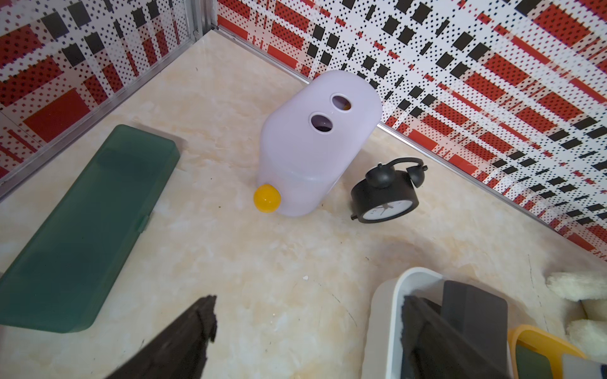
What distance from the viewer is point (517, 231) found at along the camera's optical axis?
0.453 metres

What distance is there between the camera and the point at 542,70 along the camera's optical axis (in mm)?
331

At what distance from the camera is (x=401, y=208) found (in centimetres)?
32.1

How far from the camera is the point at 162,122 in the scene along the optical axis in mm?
301

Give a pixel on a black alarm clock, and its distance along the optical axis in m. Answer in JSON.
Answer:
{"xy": [384, 196], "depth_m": 0.273}

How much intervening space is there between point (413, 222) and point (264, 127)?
0.297m

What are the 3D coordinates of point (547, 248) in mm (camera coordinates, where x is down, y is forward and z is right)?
(124, 463, 523)

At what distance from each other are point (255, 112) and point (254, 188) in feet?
0.428

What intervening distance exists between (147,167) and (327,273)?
252mm

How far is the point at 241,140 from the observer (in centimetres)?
32.9

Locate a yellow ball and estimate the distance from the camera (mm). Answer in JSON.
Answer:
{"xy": [267, 198], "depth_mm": 233}

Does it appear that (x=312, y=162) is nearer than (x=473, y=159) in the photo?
Yes

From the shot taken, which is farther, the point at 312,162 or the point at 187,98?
the point at 187,98

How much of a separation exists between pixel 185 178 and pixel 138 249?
0.301 feet

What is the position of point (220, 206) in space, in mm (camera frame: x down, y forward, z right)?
(23, 279, -113)

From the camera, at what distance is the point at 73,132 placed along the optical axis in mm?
304

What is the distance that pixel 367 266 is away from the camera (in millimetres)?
310

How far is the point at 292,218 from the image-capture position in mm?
304

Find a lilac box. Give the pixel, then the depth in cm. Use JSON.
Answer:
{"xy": [315, 141], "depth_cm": 22.9}
